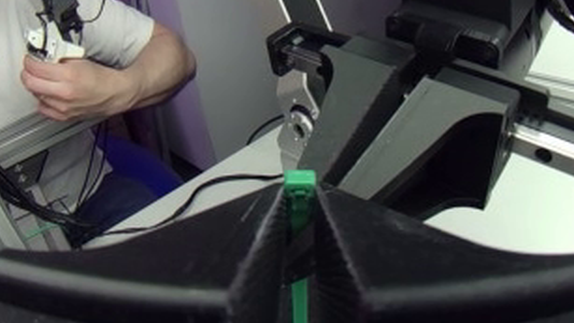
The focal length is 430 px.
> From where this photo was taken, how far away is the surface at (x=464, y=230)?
The depth is 41.2 cm.
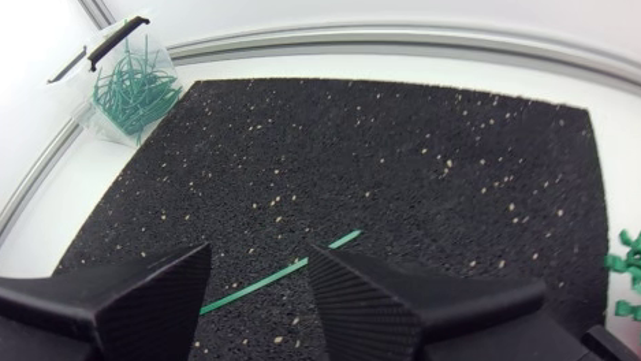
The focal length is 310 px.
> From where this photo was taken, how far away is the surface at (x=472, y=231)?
The depth is 22.5 cm.
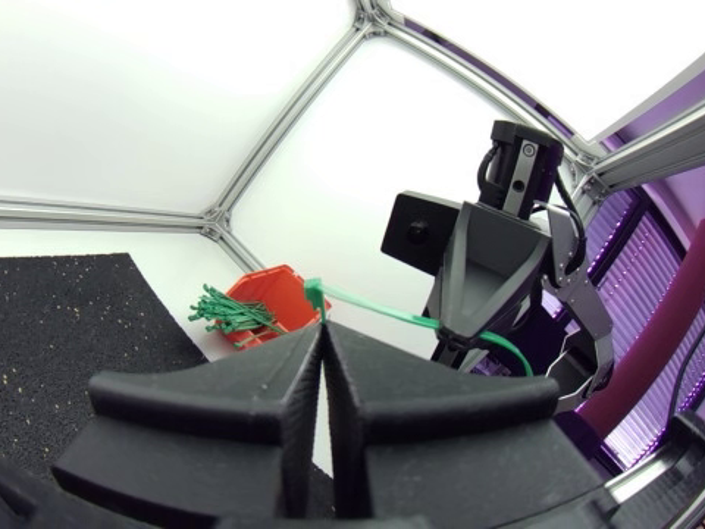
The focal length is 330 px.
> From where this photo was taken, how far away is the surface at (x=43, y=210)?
The depth is 36.8 cm.
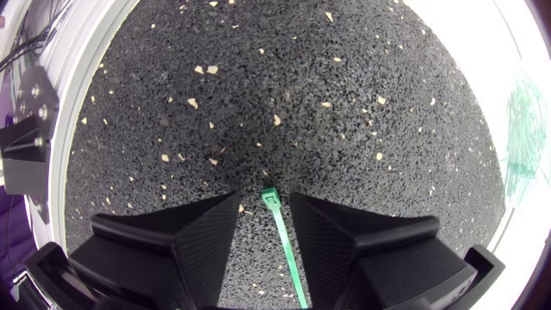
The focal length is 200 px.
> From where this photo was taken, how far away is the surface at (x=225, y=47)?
The depth is 10.5 cm.
